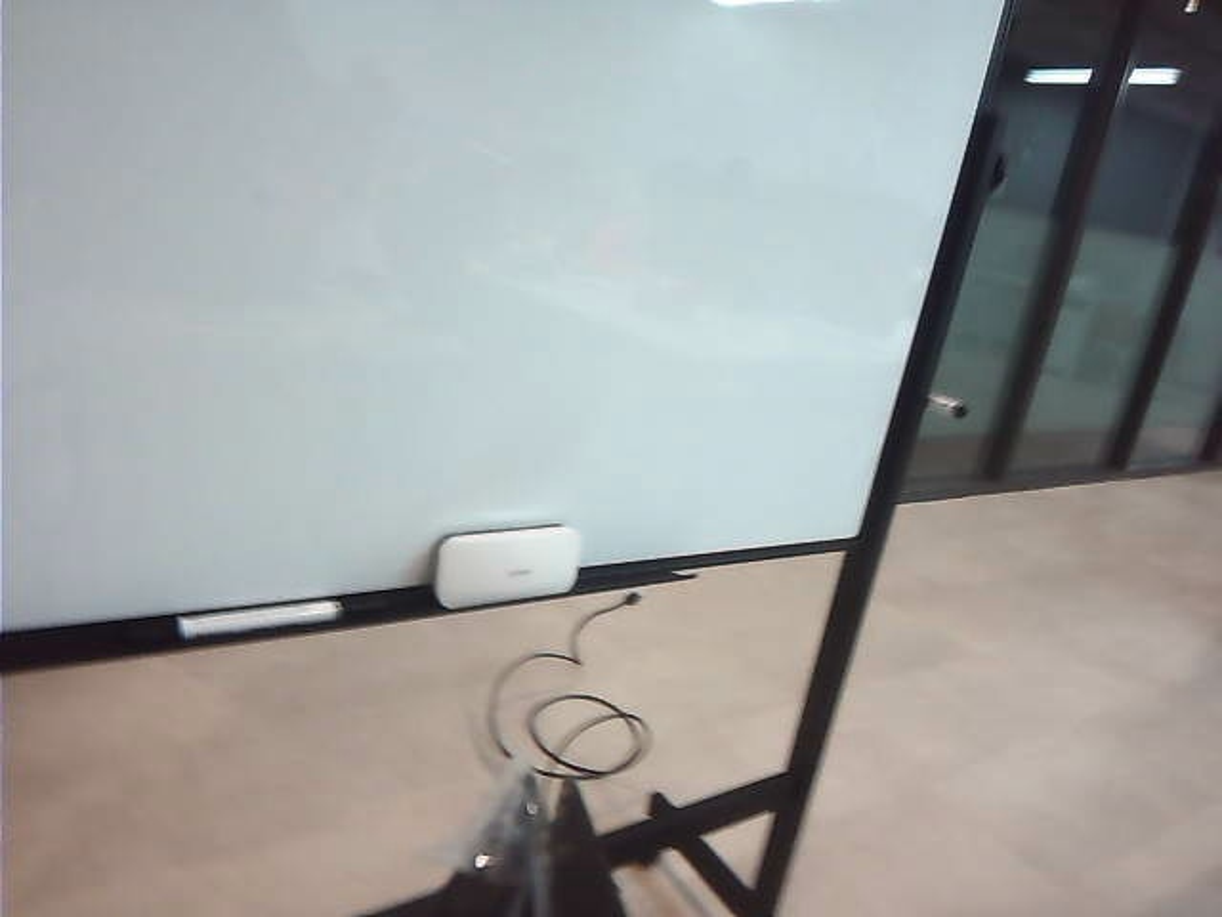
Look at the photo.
Ignore everything else; how wide is the small white box near <485, 568>?
[a] 2.8 cm
[b] 5.8 cm
b
Estimate the camera's range to the small white box near <485, 568>.
[a] 144.0 cm
[b] 291.1 cm
[c] 35.2 cm
[d] 71.2 cm
d
